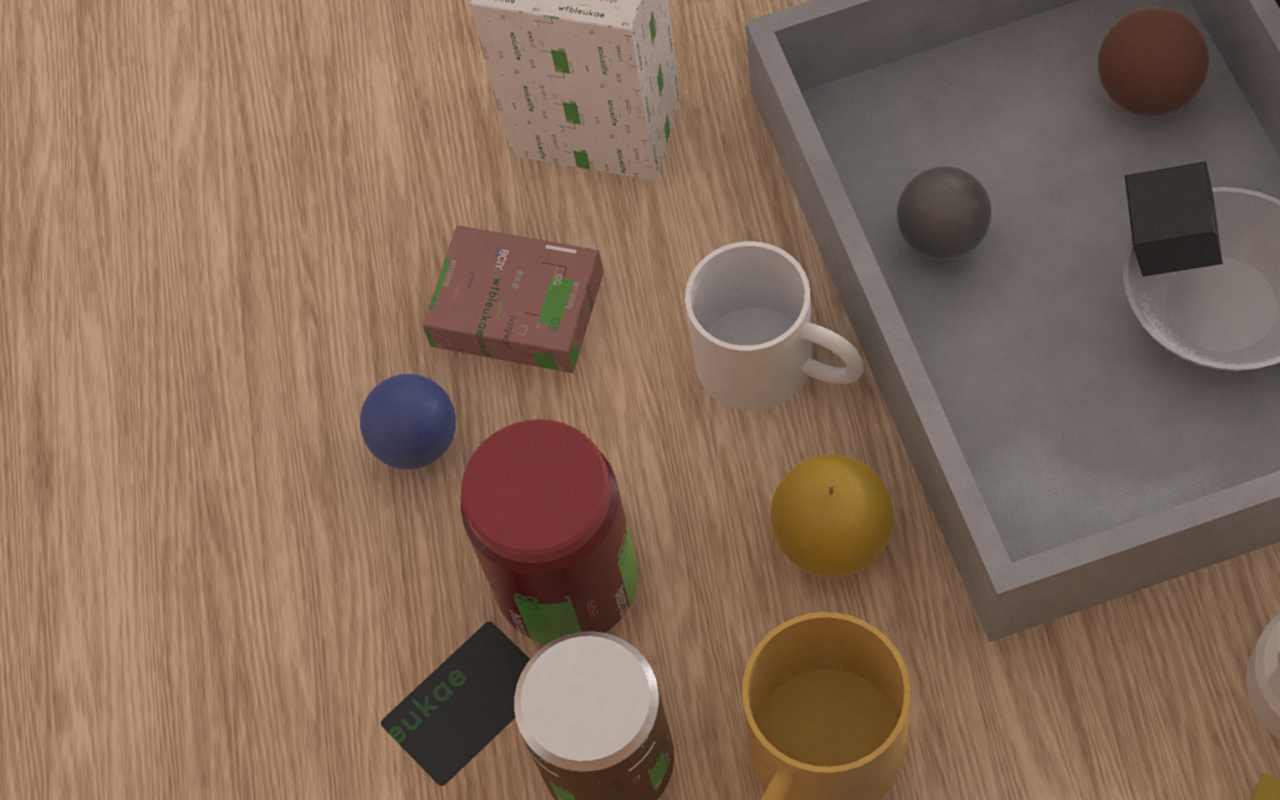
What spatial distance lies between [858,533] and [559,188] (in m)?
0.326

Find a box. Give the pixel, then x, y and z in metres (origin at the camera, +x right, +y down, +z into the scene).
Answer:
(582, 80), at (-0.034, -0.190, 1.223)

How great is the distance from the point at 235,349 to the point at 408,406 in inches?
6.08

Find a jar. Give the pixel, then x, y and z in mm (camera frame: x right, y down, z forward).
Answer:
(549, 530), at (-47, 67, 1056)

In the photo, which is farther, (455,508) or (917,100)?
(917,100)

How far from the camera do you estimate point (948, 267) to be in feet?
4.117

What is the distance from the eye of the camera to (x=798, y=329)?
1165mm

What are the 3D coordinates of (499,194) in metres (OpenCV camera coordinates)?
(-0.090, -0.131, 1.313)

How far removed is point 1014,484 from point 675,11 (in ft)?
1.323

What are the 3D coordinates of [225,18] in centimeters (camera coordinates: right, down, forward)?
(-28.2, -25.9, 139.7)

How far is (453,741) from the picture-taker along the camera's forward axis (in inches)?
45.36

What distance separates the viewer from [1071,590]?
1.117 meters

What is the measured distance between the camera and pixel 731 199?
129.5 cm

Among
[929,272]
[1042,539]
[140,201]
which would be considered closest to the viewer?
[1042,539]

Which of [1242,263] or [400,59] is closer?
[1242,263]

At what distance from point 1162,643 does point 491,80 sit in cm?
51.5

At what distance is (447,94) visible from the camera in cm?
135.1

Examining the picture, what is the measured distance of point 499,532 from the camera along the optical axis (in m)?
1.058

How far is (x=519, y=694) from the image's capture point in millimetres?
1047
